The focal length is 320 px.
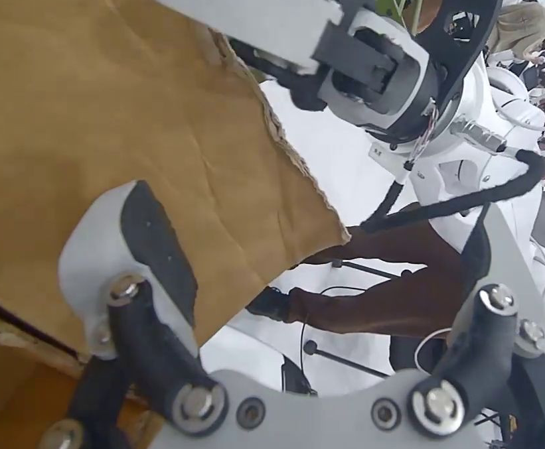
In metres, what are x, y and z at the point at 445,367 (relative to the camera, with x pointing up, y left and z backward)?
(-0.031, -0.037, -0.066)

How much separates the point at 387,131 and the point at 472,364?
0.410 feet

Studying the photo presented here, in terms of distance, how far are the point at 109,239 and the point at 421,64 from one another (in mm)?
129

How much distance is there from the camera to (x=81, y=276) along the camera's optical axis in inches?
3.41

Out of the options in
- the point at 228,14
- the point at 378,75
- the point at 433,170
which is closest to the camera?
the point at 228,14

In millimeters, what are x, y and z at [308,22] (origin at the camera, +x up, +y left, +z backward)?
(63, -11, -92)

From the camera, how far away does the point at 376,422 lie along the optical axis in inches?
2.25

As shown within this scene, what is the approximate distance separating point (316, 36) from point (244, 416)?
10.4 centimetres

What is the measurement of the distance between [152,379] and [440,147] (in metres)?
0.186

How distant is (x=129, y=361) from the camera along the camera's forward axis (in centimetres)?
7.3

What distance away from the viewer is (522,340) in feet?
0.235

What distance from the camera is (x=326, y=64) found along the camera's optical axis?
0.103 m

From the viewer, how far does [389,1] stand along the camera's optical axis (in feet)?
1.614

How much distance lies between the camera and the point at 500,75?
0.211 meters

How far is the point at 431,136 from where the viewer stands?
16.7 centimetres

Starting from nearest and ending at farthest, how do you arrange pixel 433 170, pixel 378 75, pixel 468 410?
pixel 468 410 → pixel 378 75 → pixel 433 170

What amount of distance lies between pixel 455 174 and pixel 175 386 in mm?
217

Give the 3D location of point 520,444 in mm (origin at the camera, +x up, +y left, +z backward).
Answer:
(-48, -53, -63)

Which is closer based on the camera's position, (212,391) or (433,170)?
(212,391)

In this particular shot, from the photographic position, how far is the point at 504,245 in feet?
0.291

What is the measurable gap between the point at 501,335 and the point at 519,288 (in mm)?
21

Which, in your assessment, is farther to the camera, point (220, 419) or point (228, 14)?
point (228, 14)

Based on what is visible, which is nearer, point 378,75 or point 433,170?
point 378,75
